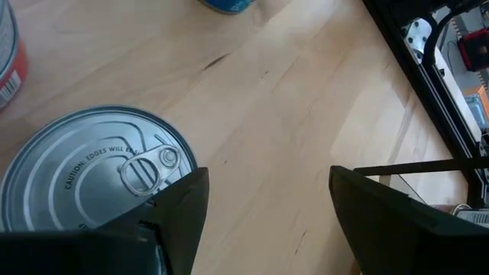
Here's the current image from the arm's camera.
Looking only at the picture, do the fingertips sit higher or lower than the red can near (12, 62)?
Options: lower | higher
lower
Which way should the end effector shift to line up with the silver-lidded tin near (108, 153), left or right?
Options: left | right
left
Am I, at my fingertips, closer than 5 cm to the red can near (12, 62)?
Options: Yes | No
No
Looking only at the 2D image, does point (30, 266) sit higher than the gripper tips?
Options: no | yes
no
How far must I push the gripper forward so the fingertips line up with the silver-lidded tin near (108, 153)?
0.016 m
